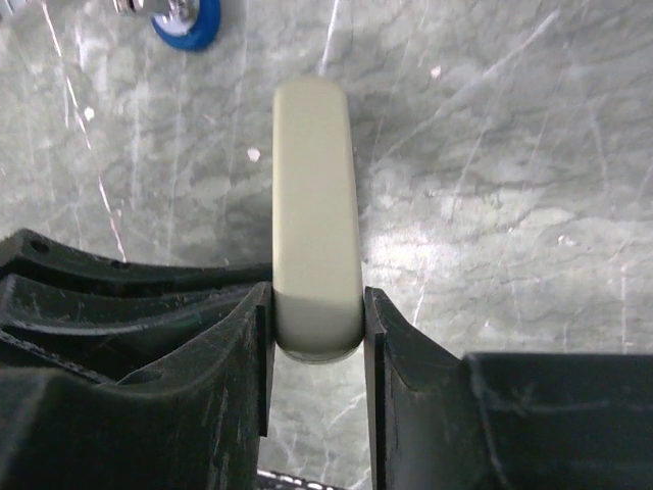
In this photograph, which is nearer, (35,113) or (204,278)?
(204,278)

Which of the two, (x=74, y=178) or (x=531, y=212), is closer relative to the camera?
(x=531, y=212)

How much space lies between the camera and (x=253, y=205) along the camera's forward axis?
0.239 metres

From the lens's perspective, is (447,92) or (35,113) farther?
(35,113)

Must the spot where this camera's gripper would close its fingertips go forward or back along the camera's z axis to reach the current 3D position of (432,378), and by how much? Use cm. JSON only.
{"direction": "back", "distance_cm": 7.9}

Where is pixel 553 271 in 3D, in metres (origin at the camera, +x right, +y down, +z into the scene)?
(0.098, 0.011, 0.187)

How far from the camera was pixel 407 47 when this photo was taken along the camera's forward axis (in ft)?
0.586

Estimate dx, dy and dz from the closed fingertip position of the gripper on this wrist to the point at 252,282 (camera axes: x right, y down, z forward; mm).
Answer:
(-36, 0, 70)

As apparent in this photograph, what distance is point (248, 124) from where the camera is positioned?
0.729 ft

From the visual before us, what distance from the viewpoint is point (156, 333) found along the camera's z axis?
0.183m

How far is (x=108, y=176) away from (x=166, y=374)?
233mm

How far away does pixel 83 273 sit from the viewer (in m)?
0.187

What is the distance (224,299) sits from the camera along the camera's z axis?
201 mm

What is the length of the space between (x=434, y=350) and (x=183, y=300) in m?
0.137

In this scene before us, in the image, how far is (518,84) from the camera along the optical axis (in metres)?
0.167

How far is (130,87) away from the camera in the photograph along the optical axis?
244mm

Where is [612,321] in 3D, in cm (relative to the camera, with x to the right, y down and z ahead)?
(12.3, 3.3, 18.4)

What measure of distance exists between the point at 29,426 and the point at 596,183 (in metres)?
0.189

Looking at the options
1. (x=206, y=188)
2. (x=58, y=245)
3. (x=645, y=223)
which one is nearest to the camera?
(x=645, y=223)

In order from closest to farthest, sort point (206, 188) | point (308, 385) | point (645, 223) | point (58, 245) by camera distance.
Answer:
point (645, 223) < point (58, 245) < point (206, 188) < point (308, 385)

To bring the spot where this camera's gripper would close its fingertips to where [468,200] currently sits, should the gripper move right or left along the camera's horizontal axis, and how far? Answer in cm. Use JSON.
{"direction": "right", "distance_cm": 6.2}

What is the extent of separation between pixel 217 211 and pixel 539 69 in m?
0.173

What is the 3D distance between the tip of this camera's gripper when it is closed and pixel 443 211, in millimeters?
79

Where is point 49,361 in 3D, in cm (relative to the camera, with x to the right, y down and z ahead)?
(-9.9, 4.2, 16.1)

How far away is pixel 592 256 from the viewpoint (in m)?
0.178

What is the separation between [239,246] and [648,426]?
23.5 cm
